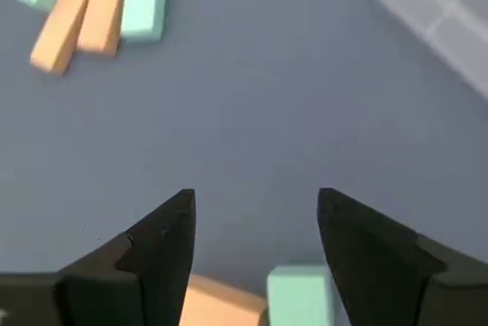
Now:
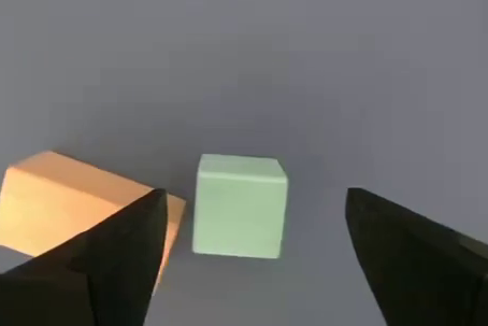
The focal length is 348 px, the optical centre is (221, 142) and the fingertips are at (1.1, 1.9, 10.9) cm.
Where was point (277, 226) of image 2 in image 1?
[324, 314]
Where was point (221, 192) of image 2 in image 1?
[285, 290]
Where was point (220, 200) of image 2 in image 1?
[285, 297]
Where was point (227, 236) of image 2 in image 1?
[293, 323]
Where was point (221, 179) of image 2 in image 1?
[284, 280]
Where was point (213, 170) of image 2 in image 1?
[278, 274]
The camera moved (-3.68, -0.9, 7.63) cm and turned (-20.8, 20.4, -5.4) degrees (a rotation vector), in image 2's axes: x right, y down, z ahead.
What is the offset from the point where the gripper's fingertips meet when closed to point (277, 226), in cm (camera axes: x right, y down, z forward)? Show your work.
Same point in image 1: (324, 314)
Lens distortion: small
Without the rotation = (324, 314) rotated by (20.8, -20.4, 5.4) degrees = (184, 174)
Shift in x = 184 - 277 = -93 px
Pixels from centre = 184 - 221 = -37 px
Depth = (focal length · move right - pixels from centre · move ahead) / shift = (348 · (-3.68) - (-37) · 7.63) / (-93) = (-1280.64 - (-282.31)) / (-93) = -998.33 / (-93) = 10.7 cm
Right of the camera = (x - centre x) · depth / focal length = (277 - 221) · 10.7 / 348 = 1.7 cm
Down from the camera = (y - centre y) · depth / focal length = (226 - 142) · 10.7 / 348 = 2.6 cm
From the fingertips = (right, down, depth) - fingertips = (1.7, 2.6, 10.7) - (1.1, 1.9, 10.9) = (0.6, 0.7, -0.2) cm
Between the fingers? yes
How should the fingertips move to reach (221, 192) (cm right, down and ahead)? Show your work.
Same point in image 1: (285, 290)
Lens distortion: small
Without the rotation = (285, 290) rotated by (20.8, -20.4, 5.4) degrees = (151, 154)
Shift in x = 151 - 221 = -70 px
Pixels from centre = 151 - 221 = -70 px
Depth = (focal length · move right - pixels from centre · move ahead) / shift = (348 · (-3.68) - (-70) · 7.63) / (-70) = (-1280.64 - (-534.1)) / (-70) = -746.54 / (-70) = 10.7 cm
Right of the camera = (x - centre x) · depth / focal length = (221 - 221) · 10.7 / 348 = 0.0 cm
Down from the camera = (y - centre y) · depth / focal length = (192 - 142) · 10.7 / 348 = 1.5 cm
From the fingertips = (right, down, depth) - fingertips = (0.0, 1.5, 10.7) - (1.1, 1.9, 10.9) = (-1.1, -0.4, -0.2) cm
Between the fingers? yes
